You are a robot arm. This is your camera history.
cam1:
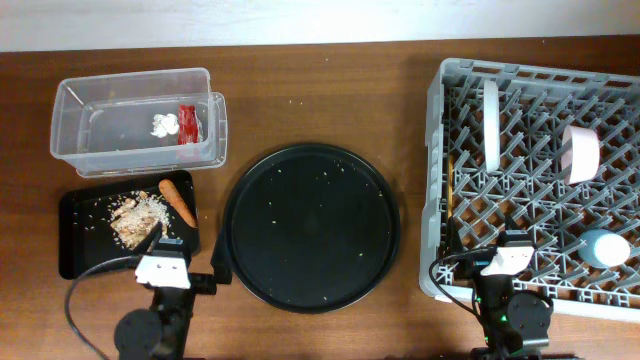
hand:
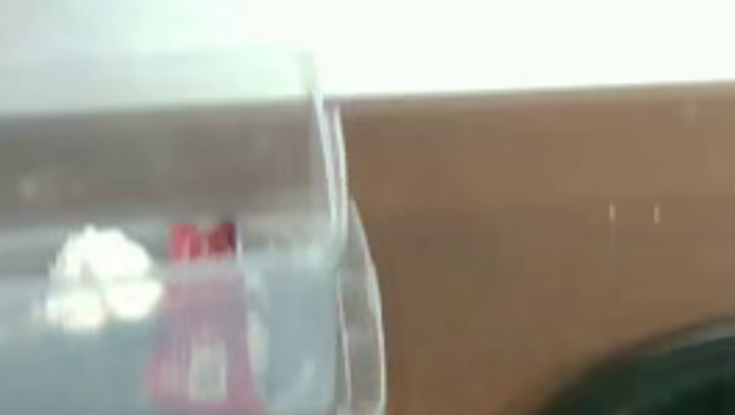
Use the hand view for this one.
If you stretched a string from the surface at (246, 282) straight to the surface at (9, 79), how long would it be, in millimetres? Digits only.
279
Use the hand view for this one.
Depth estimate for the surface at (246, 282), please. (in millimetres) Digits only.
331
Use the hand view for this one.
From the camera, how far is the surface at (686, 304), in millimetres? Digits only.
457
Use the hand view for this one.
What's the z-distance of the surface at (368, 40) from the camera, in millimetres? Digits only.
642
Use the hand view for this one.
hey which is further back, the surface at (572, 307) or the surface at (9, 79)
surface at (9, 79)
